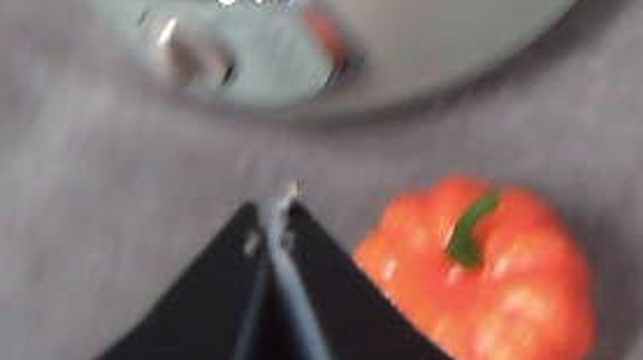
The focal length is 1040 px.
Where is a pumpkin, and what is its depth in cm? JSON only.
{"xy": [488, 282], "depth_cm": 33.3}
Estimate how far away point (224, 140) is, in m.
0.48
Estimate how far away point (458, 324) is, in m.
0.33
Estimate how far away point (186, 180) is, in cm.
47.4
